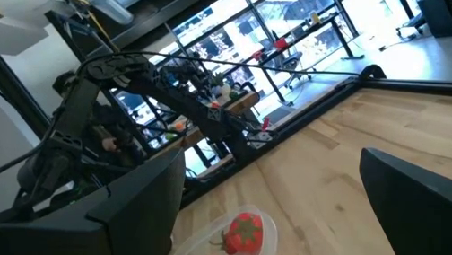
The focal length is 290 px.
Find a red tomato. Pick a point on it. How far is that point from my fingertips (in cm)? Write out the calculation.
Where the fingertips would meet: pixel (282, 159), depth ≈ 10.9 cm
Red tomato: pixel (243, 236), depth ≈ 40.4 cm
Ahead = object depth - fingertip depth = 40.4 - 10.9 = 29.5 cm
Right of the fingertips ≈ -2.5 cm
Down from the fingertips ≈ 15.7 cm
Total distance = √(ahead² + right² + down²) = √(29.5² + (-2.5)² + 15.7²) = 33.5 cm
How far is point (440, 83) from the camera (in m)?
0.53
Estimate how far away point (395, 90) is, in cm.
64.8
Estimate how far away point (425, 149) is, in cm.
41.5
